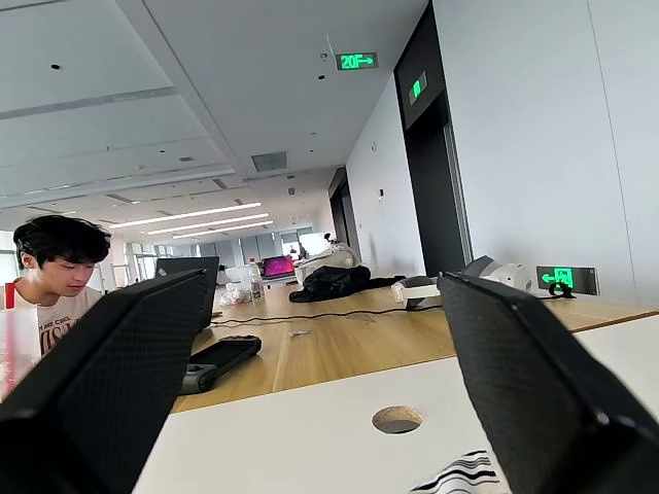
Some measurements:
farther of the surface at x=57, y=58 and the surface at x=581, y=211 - The surface at x=57, y=58
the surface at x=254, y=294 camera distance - 159 centimeters
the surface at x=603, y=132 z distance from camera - 117 centimeters
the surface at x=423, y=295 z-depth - 69 centimeters
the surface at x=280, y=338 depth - 73 centimeters
